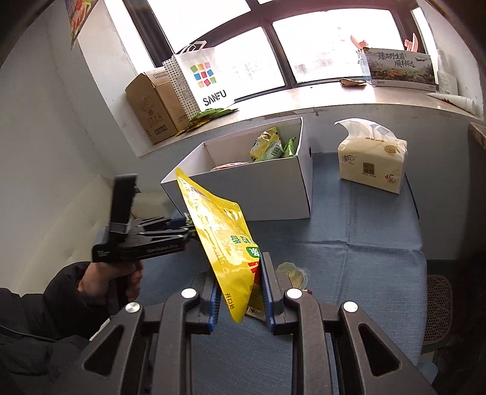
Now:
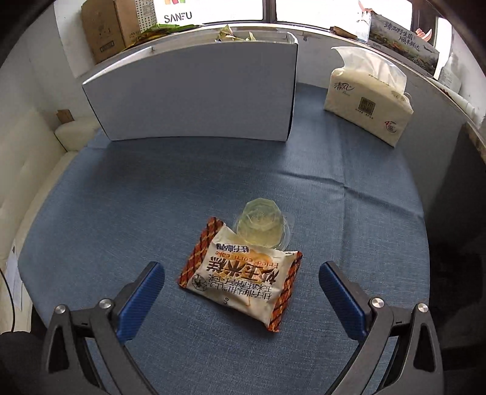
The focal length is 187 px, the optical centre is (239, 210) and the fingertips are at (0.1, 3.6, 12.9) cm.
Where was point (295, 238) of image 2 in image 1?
[310, 283]
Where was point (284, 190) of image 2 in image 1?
[305, 253]
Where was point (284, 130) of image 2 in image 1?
[306, 211]
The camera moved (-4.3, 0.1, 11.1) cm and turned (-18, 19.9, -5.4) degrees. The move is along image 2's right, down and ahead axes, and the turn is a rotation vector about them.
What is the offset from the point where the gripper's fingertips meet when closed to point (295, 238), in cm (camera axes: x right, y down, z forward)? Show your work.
Match in image 1: (310, 283)
Lens distortion: too large to triangulate
Estimated depth ≈ 14.7 cm
Right of the camera ≈ 4.6 cm
Down from the camera ≈ 2.3 cm
Offset = (right, down, depth) − fingertips = (4.6, 2.3, 14.7) − (0.1, 3.6, 12.9) = (4.5, -1.3, 1.8) cm
Would the fingertips close on that exact spot? no
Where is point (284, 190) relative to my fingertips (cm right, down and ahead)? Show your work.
Match in image 1: (305, 253)
Lens distortion: too large to triangulate
Estimated depth ≈ 17.3 cm
Right of the camera = (x − centre x) × depth / focal length = (284 − 239) × 17.3 / 187 = 4.2 cm
Down from the camera = (y − centre y) × depth / focal length = (190 − 210) × 17.3 / 187 = -1.9 cm
Offset = (right, down, depth) − fingertips = (4.2, -1.9, 17.3) − (0.1, 3.6, 12.9) = (4.1, -5.5, 4.4) cm
Would the fingertips close on that exact spot? no
